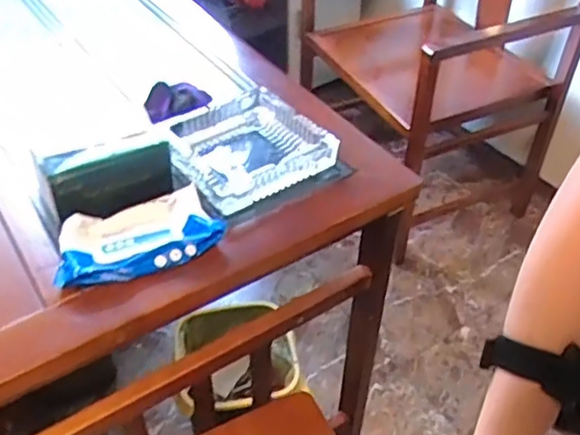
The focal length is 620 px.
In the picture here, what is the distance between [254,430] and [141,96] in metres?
0.500

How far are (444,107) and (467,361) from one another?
2.184 feet

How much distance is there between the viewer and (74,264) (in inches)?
25.04

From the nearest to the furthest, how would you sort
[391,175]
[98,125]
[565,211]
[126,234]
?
[565,211]
[126,234]
[391,175]
[98,125]

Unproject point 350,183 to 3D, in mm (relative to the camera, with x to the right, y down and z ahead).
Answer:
(78, -44, 798)

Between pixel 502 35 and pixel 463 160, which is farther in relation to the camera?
pixel 463 160

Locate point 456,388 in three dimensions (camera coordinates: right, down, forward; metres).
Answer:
(0.374, 0.385, 1.386)

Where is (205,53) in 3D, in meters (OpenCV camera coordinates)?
(-0.136, -0.265, 0.996)

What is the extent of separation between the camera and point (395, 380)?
140.4cm

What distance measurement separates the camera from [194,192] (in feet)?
2.408

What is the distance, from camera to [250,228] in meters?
0.737

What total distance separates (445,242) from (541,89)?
1.553 ft

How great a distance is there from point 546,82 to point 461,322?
24.18 inches

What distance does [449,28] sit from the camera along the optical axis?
5.011ft

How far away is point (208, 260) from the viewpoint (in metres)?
0.699

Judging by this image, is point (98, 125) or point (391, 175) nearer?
point (391, 175)

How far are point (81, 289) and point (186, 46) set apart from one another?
1.688ft

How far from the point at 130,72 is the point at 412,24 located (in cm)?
92.9

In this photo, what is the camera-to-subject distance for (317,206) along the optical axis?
78.1 centimetres

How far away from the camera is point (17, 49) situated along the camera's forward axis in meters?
1.041

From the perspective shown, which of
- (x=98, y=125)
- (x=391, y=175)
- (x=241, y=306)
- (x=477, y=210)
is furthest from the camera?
(x=477, y=210)

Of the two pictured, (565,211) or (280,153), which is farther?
(280,153)

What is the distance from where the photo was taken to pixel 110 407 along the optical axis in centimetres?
73.7
